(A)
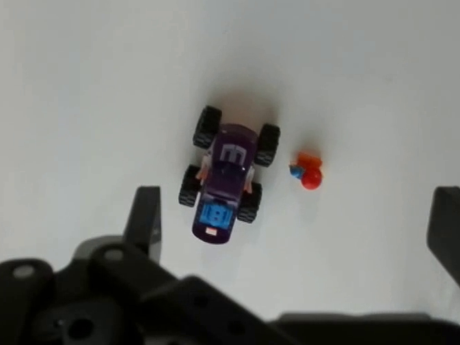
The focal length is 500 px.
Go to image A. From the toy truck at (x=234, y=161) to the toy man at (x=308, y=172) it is 6.0 centimetres.
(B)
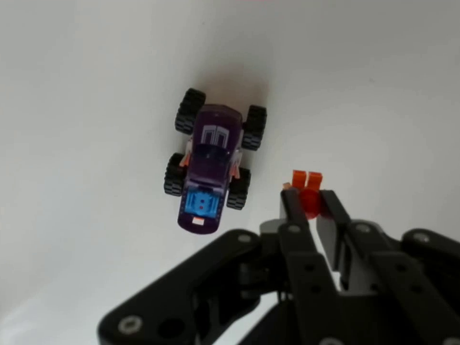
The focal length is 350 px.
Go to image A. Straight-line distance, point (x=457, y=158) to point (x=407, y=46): 8.4 centimetres.
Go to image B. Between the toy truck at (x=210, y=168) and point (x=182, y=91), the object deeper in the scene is point (x=182, y=91).
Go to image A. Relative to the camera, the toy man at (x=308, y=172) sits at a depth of 34.1 centimetres.
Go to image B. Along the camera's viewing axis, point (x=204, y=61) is 22.8 centimetres out.
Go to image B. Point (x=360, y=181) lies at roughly 24.5 centimetres from the camera.
